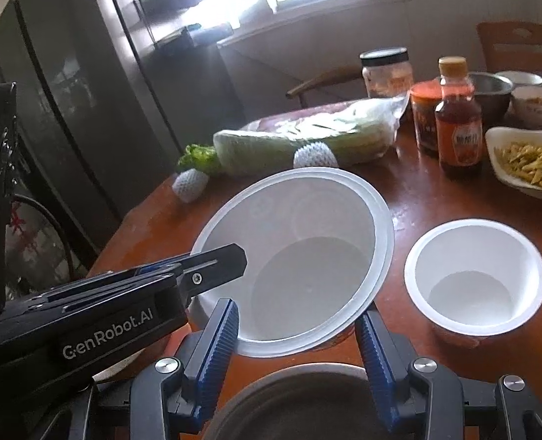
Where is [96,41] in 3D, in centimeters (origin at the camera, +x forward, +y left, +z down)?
(77.3, 59.6, -59.0)

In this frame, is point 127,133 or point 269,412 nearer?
point 269,412

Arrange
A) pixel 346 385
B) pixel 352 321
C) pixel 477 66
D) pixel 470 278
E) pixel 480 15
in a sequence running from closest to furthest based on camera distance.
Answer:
pixel 352 321, pixel 346 385, pixel 470 278, pixel 480 15, pixel 477 66

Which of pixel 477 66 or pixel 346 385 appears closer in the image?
pixel 346 385

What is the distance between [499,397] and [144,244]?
51.3 cm

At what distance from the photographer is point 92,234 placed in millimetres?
1522

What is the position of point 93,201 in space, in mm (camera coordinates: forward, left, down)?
(1320, 871, -92)

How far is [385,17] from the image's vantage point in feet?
3.426

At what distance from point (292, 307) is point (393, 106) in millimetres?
334

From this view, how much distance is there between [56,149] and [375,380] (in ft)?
5.146

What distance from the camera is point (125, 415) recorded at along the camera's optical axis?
0.066 m

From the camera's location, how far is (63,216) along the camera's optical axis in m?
1.482

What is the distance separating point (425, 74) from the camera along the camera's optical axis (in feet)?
3.735

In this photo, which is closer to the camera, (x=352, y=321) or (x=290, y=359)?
(x=352, y=321)

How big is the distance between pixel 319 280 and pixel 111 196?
131.6 cm

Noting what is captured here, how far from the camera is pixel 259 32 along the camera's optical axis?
1250mm

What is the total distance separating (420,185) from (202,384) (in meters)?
0.364

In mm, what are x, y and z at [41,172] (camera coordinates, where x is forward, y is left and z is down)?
(1335, 1281, -266)

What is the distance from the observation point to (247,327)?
0.156 m

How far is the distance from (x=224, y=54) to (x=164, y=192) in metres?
1.043

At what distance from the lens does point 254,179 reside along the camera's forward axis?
1.714 feet

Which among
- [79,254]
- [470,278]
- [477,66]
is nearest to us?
[470,278]

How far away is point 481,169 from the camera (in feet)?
1.087
